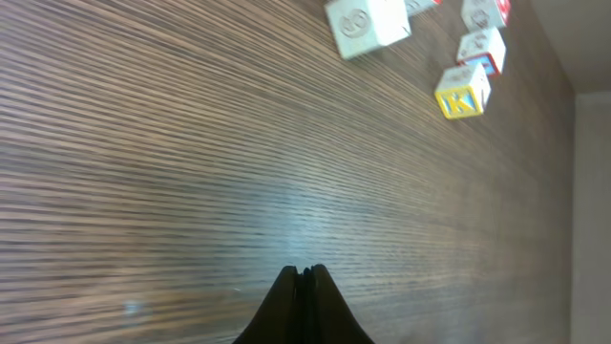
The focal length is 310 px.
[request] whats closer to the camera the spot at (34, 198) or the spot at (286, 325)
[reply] The spot at (286, 325).
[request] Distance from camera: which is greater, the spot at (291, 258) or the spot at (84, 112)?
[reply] The spot at (291, 258).
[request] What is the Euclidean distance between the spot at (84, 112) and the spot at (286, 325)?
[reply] 91 millimeters.
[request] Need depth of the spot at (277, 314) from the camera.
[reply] 64 millimeters.
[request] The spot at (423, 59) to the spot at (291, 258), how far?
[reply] 183 millimeters.
